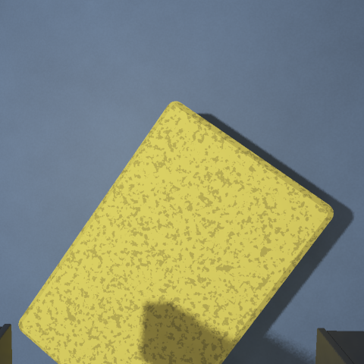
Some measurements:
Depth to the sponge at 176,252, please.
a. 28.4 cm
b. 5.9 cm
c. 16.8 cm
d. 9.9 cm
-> c
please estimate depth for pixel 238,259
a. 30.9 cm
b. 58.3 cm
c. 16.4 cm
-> c
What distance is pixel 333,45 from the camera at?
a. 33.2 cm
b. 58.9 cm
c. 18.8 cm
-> c
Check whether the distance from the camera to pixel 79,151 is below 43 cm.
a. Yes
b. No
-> a
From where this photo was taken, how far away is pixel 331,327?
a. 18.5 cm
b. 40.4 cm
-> a
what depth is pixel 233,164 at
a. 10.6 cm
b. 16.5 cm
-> b
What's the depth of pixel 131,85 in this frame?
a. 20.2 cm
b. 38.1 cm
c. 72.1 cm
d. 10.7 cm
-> a
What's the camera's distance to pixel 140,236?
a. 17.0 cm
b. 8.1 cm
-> a
